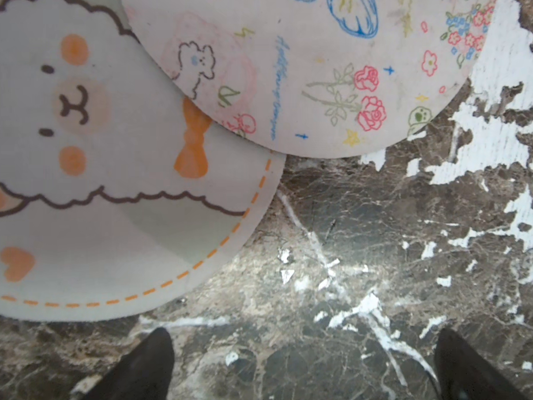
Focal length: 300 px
Along the gripper's pointing direction, the sheep-face coaster at (313, 20) lies ahead of the fingertips by 8.6 cm.
The sideways correction needed to align the end effector with the sheep-face coaster at (313, 20) is 0.4 cm to the right.
